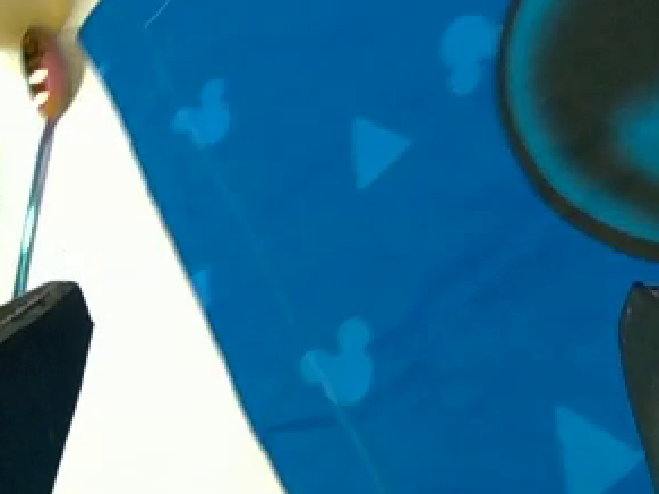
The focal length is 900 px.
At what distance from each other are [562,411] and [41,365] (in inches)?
9.03

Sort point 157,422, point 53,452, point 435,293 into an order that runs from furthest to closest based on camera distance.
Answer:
point 157,422 > point 435,293 > point 53,452

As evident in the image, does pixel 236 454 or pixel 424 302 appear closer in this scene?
pixel 424 302

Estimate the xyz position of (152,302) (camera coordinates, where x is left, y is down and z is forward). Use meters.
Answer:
(0.089, 0.027, 0.455)

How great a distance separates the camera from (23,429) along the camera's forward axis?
0.126 m

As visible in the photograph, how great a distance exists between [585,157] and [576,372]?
3.11 inches

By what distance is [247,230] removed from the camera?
42.1 cm

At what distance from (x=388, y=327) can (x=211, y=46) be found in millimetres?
185

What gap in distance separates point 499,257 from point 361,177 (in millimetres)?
76

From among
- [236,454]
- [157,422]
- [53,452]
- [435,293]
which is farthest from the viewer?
[157,422]

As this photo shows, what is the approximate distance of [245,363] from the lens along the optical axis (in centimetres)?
40.8

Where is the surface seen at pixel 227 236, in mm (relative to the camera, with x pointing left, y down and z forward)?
(48, -5, 428)

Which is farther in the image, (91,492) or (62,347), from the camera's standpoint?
(91,492)

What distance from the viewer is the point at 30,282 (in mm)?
517

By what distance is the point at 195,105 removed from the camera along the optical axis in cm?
45.7

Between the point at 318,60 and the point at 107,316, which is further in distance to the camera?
the point at 107,316

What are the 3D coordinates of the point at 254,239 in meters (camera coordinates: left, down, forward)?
(0.034, -0.004, 0.417)

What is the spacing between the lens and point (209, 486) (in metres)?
0.412

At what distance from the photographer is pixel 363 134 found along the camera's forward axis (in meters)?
0.392

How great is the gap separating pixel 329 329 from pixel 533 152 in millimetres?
114

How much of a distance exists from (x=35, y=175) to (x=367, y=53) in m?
0.237

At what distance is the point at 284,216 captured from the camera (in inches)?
16.11

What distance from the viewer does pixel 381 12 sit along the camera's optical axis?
39.9 centimetres
